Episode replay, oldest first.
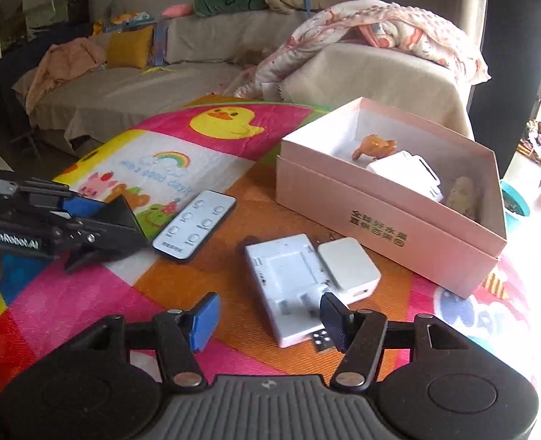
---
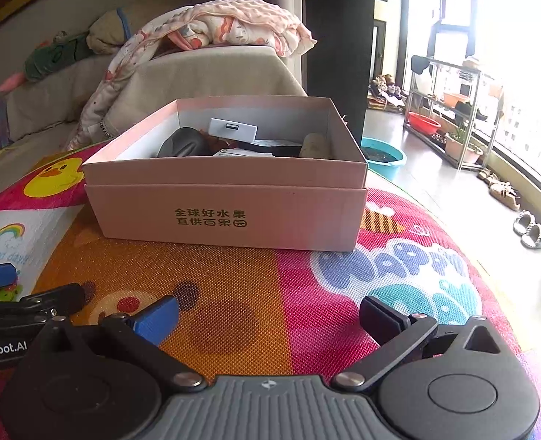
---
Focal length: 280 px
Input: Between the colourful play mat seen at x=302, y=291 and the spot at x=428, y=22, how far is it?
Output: 3389 mm
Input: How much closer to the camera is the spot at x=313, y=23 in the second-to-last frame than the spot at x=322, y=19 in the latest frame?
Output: 238 mm
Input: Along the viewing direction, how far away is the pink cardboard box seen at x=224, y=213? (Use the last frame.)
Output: 174 mm
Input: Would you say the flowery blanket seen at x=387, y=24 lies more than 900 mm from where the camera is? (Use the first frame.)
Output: no
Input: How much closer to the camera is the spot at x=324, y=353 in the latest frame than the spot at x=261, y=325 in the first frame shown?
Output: 43 mm
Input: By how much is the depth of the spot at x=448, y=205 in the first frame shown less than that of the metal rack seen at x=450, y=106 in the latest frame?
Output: 1454 mm
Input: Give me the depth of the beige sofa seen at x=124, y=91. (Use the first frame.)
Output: 866 mm
